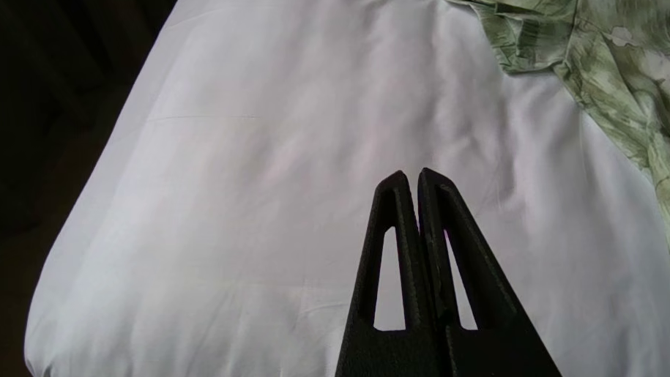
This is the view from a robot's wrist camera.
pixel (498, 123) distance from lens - 389 mm.
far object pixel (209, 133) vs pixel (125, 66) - Pixel (125, 66).
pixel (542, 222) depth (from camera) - 325 mm.
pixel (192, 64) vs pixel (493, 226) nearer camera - Pixel (493, 226).
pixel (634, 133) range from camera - 353 mm.
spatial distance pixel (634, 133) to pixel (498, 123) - 105 mm.
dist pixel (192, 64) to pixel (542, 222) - 316 mm.
